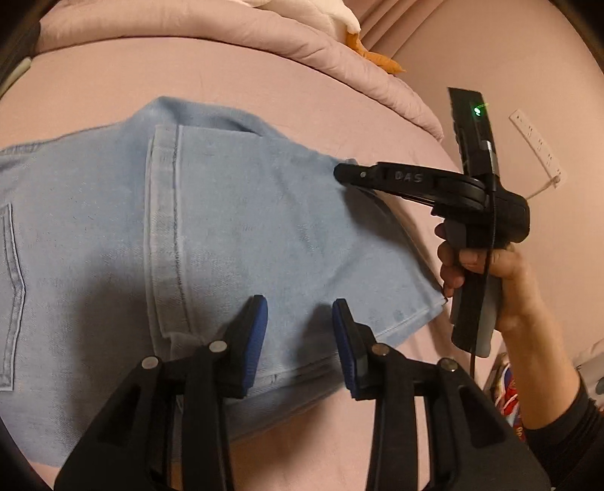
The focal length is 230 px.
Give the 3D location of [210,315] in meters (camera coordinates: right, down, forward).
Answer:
(-0.044, 0.033, 0.101)

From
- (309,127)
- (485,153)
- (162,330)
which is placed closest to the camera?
(162,330)

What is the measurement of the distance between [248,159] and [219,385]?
137 mm

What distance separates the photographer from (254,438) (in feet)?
0.27

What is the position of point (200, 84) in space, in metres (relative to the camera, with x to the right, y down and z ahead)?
(-0.107, -0.168, 0.180)

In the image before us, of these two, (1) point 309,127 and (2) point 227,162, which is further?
(1) point 309,127

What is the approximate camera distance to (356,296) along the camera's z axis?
5.86 inches

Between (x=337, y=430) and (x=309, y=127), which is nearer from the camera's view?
(x=337, y=430)

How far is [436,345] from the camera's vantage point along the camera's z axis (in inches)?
7.01

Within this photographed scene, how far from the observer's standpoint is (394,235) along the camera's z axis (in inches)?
7.85

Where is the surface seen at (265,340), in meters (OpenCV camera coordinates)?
(-0.019, 0.047, 0.109)

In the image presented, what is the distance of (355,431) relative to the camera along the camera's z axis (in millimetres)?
106

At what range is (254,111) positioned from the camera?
0.20 meters

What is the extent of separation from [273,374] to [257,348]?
0.03m

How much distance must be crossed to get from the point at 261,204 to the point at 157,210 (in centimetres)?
6.3

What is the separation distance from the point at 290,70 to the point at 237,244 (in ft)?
1.12

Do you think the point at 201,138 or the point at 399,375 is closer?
the point at 399,375

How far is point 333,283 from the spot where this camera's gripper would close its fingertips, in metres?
0.03

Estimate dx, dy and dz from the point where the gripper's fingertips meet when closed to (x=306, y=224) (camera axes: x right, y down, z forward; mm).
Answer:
(2, -49, 24)

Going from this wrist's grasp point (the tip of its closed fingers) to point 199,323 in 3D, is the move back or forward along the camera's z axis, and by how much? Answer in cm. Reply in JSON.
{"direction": "back", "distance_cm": 3.4}

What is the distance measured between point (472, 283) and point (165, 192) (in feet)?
0.69

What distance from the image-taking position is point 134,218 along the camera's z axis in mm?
98

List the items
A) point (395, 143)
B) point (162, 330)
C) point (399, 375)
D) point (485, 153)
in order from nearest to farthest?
point (399, 375), point (162, 330), point (485, 153), point (395, 143)

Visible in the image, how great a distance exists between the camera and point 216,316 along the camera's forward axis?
0.10m

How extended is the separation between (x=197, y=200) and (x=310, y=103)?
0.24 meters

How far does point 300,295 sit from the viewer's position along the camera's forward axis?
0.13 m

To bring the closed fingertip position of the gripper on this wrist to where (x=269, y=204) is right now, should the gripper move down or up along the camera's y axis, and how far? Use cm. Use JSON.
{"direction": "up", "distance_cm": 6.1}
